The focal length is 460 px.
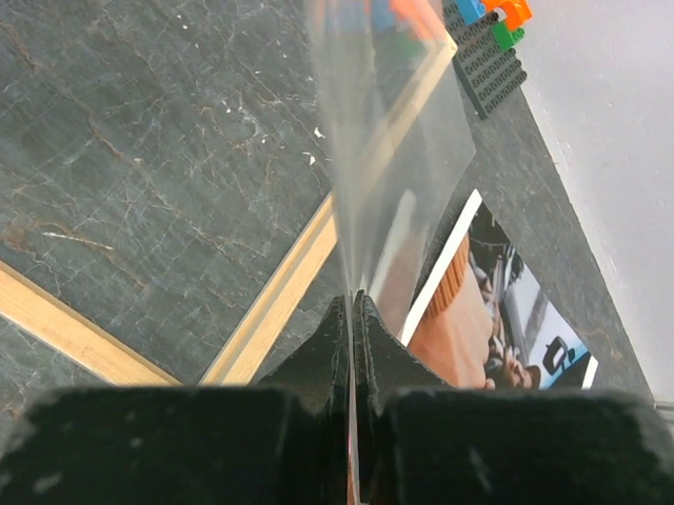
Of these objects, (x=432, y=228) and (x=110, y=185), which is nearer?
(x=110, y=185)

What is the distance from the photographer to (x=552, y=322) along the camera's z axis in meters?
0.524

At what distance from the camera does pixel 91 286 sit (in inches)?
9.91

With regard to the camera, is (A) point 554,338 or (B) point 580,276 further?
(B) point 580,276

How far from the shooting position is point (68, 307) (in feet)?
0.778

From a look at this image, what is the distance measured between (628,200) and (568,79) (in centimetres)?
18.1

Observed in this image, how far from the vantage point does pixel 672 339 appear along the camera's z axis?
0.645 m

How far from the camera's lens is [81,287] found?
24.9 cm

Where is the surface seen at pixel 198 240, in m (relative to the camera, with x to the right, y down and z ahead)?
(-0.087, -0.008, 0.292)

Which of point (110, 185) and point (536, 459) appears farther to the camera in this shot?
point (110, 185)

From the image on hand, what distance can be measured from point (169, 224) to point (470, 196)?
30.4cm

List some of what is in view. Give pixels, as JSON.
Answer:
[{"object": "clear sheet", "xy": [393, 126]}]

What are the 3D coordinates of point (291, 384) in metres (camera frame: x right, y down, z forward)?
(-0.007, 0.022, 0.076)

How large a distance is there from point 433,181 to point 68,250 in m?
0.316

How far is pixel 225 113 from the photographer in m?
0.318

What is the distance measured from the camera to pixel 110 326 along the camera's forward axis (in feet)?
0.833

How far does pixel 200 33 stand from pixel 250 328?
0.672 feet

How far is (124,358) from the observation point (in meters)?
0.240
